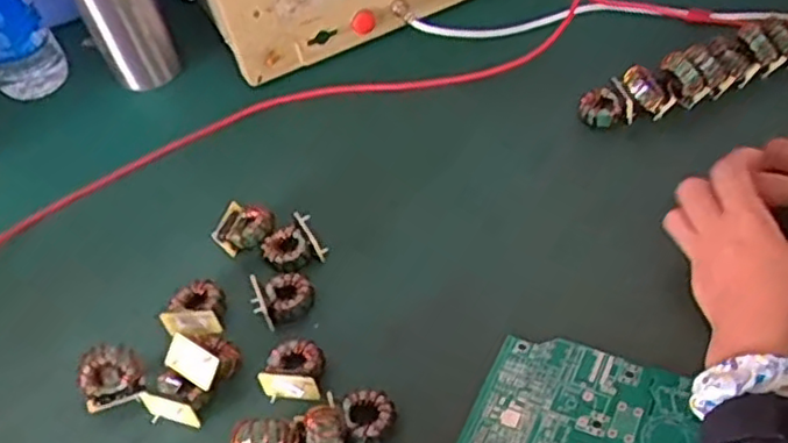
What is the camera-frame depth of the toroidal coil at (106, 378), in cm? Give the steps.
Opposite edges: (101, 343), (101, 412)
Actual size parallel to the image plane ≈ 4.3 cm
Apparent size = 412 - 343 = 69 px
Focal length ≈ 750 px
Depth = focal length × actual size / apparent size = 750 × 4.3 / 69 = 46.7 cm
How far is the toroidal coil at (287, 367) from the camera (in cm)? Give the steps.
Opposite edges: (257, 374), (323, 374)
Actual size parallel to the image plane ≈ 4.1 cm
Apparent size = 323 - 257 = 66 px
Depth = focal length × actual size / apparent size = 750 × 4.1 / 66 = 46.6 cm
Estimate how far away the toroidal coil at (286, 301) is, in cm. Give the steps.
Opposite edges: (251, 301), (314, 301)
Actual size parallel to the image plane ≈ 4.2 cm
Apparent size = 314 - 251 = 63 px
Depth = focal length × actual size / apparent size = 750 × 4.2 / 63 = 50.0 cm
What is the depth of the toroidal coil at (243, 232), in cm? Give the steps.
Opposite edges: (264, 206), (222, 250)
Actual size parallel to the image plane ≈ 4.3 cm
Apparent size = √((264 - 222)² + (250 - 206)²) = 61 px
Depth = focal length × actual size / apparent size = 750 × 4.3 / 61 = 52.9 cm
